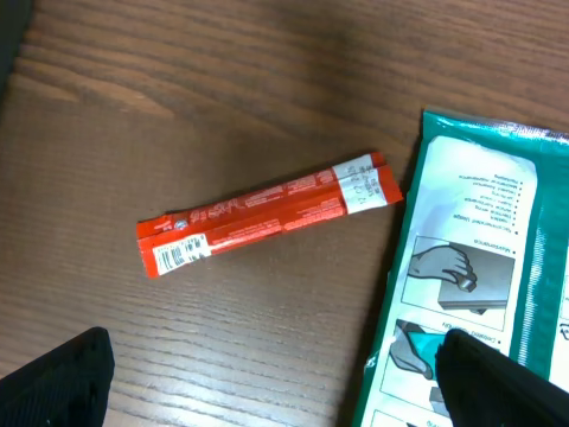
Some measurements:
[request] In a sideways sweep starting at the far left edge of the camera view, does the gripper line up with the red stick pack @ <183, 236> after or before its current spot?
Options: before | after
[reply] before
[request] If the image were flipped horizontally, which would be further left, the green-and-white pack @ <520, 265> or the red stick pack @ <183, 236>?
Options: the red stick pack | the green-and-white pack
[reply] the green-and-white pack
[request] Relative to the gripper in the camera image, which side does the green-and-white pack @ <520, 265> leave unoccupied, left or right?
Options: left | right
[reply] left
